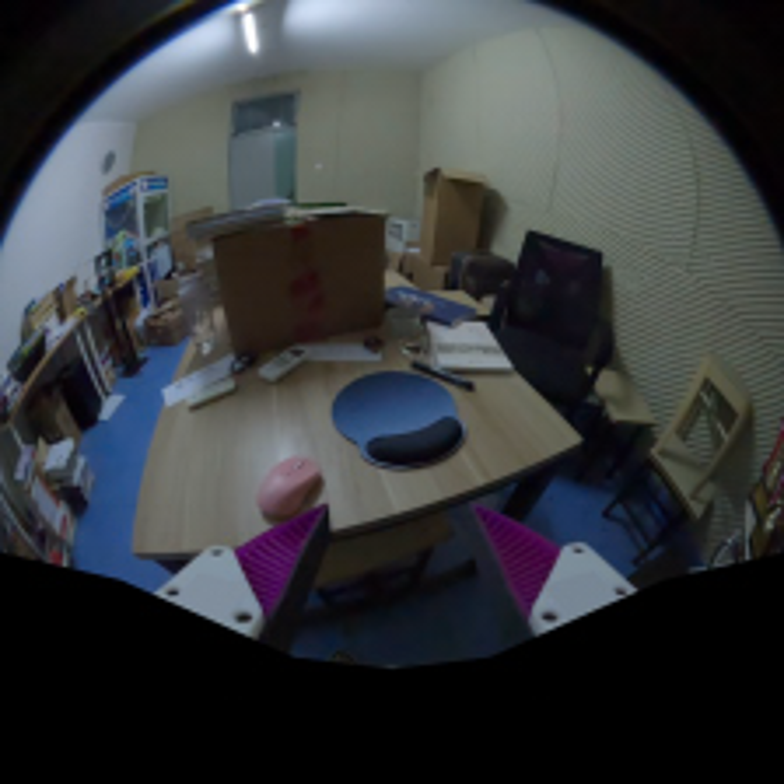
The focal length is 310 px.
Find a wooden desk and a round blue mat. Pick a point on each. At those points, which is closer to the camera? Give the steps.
Wooden desk: at (211, 474), depth ~ 42.0 cm
Round blue mat: at (397, 421), depth ~ 52.9 cm
Comparison: 42.0 < 52.9
Closer: wooden desk
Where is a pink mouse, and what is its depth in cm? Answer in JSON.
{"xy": [292, 491], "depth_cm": 37.9}
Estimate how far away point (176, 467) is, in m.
0.42
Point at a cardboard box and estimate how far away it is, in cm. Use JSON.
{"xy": [299, 274], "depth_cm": 65.0}
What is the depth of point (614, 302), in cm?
122.9
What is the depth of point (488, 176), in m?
1.99
